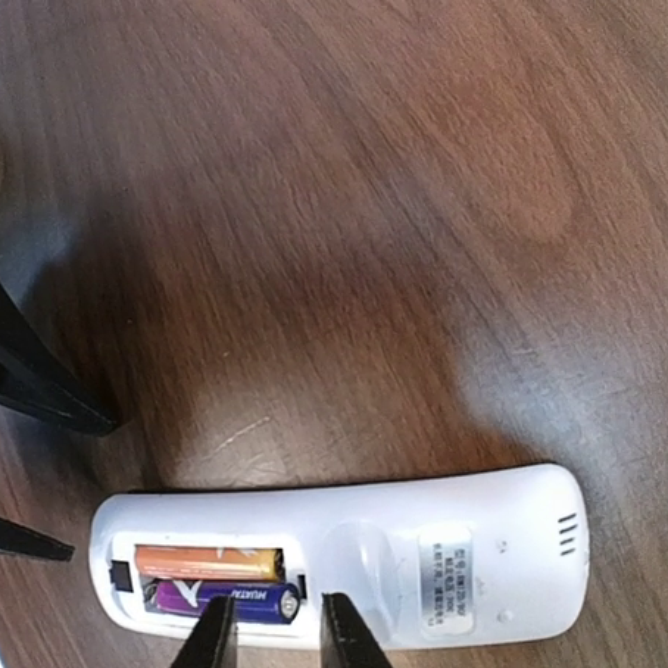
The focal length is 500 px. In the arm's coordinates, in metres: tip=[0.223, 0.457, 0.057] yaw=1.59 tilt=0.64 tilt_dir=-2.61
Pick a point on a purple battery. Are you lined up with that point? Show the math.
Purple battery: at (271, 603)
Spot straight below the gripper: (309, 586)
Offset right in the picture ≈ -0.009 m
Offset up in the picture ≈ -0.006 m
Picture right, in the arm's axes = (cos(yaw), sin(yaw)) = (cos(1.59), sin(1.59)) = (-0.019, 1.000)
Picture up, in the arm's axes = (-sin(yaw), cos(yaw)) = (-1.000, -0.019)
Move = offset right × picture right + offset up × picture up = -0.009 × (-0.019, 1.000) + (-0.006) × (-1.000, -0.019) = (0.006, -0.009) m
New position = tip + move = (0.223, 0.457) + (0.006, -0.009) = (0.229, 0.448) m
Length of the move = √(0.006² + (-0.009)²) = 0.011 m
Lined up (within 0.02 m)? 0.011 < 0.02, so yes
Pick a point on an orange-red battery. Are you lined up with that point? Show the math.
Orange-red battery: at (164, 562)
Spot straight below the gripper: (309, 586)
Offset right in the picture ≈ -0.041 m
Offset up in the picture ≈ 0.001 m
Picture right, in the arm's axes = (cos(yaw), sin(yaw)) = (cos(1.59), sin(1.59)) = (-0.019, 1.000)
Picture up, in the arm's axes = (-sin(yaw), cos(yaw)) = (-1.000, -0.019)
Move = offset right × picture right + offset up × picture up = -0.041 × (-0.019, 1.000) + 0.001 × (-1.000, -0.019) = (0.000, -0.041) m
New position = tip + move = (0.223, 0.457) + (0.000, -0.041) = (0.223, 0.416) m
Length of the move = √(0.000² + (-0.041)²) = 0.041 m
Lined up (within 0.02 m)? 0.041 ≥ 0.02, so no
